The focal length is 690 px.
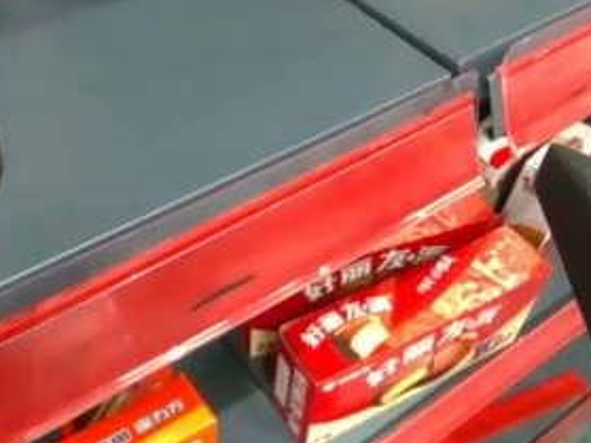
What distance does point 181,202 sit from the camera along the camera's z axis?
220mm

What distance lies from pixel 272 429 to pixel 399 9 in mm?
407

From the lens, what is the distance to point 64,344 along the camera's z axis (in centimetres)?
19.9

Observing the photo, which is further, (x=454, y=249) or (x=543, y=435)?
(x=543, y=435)

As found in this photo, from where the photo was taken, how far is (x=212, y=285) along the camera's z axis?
0.744 ft

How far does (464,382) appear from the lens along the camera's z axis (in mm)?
658

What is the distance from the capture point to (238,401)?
2.024ft

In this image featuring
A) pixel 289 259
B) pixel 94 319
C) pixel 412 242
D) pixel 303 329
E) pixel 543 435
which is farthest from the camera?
pixel 543 435

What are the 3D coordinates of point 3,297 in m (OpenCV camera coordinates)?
(-0.083, 0.022, 0.189)

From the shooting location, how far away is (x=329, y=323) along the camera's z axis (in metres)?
0.557

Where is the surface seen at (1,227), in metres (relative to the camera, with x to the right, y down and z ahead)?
(-0.091, 0.002, 0.206)

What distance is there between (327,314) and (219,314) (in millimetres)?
336

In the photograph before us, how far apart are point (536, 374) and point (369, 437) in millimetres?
606

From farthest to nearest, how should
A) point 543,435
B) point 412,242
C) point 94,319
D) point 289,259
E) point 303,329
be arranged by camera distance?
point 543,435 > point 412,242 > point 303,329 > point 289,259 > point 94,319

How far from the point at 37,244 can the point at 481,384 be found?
0.551m

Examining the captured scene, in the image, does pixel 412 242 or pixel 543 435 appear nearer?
pixel 412 242

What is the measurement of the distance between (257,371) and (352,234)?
0.396 metres

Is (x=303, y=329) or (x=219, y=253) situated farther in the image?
(x=303, y=329)

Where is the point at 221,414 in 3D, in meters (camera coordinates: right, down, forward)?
(-0.067, 0.167, 0.608)

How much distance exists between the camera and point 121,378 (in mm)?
216

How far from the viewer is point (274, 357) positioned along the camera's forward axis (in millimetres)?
606

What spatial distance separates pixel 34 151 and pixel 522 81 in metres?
0.192

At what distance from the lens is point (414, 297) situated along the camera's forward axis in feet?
1.903
